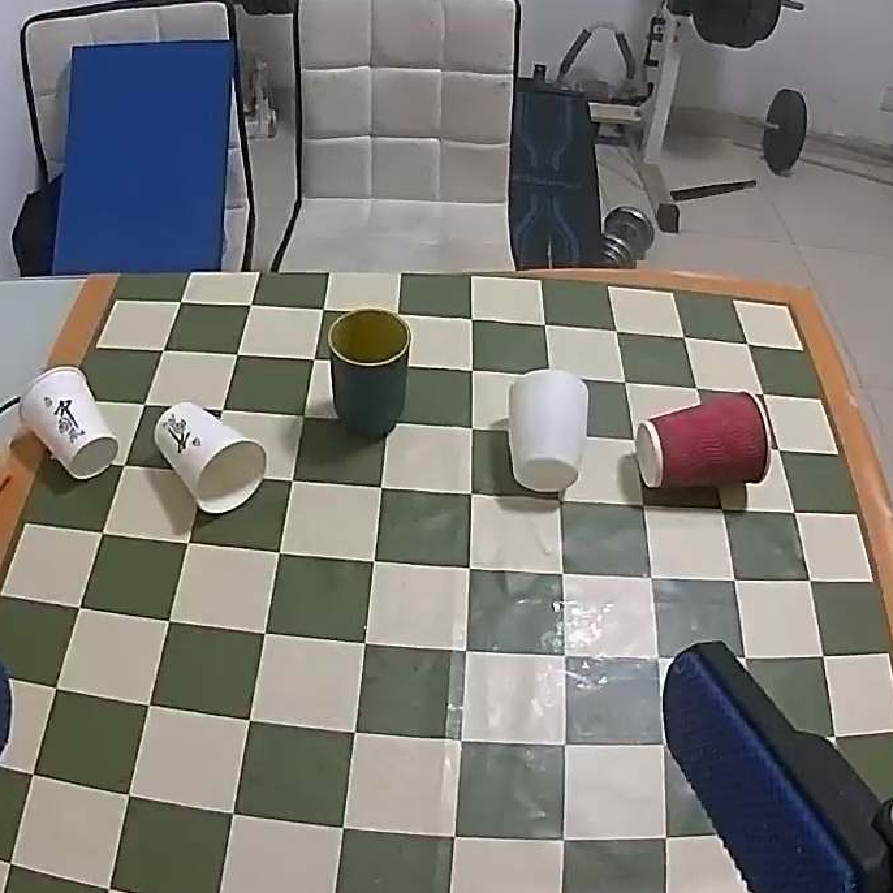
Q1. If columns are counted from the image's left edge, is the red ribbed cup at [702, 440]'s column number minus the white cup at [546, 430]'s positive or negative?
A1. Positive.

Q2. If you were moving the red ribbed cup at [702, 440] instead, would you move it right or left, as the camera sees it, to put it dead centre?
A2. Left.

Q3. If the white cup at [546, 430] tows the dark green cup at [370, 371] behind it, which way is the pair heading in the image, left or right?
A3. Right.

